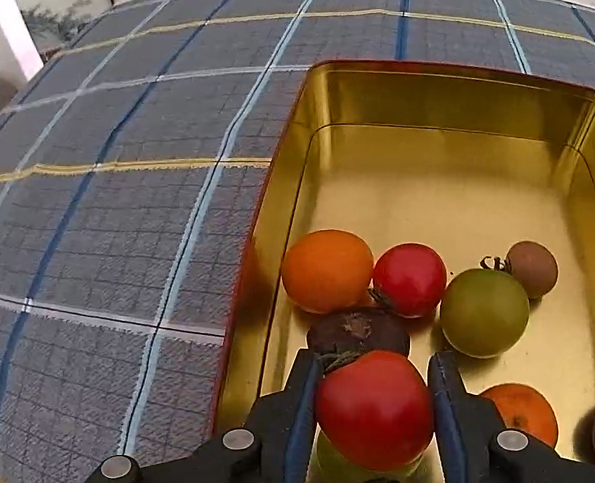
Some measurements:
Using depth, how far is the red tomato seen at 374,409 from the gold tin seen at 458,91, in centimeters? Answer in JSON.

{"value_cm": 18.6}

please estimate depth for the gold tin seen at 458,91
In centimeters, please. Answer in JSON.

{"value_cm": 20.9}

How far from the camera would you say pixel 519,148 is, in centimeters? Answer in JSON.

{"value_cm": 21.9}

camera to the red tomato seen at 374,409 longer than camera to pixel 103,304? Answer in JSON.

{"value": false}

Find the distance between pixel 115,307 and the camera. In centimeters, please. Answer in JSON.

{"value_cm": 20.0}

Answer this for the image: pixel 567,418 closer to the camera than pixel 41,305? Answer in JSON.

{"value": true}

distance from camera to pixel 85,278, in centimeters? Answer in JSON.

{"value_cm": 21.3}

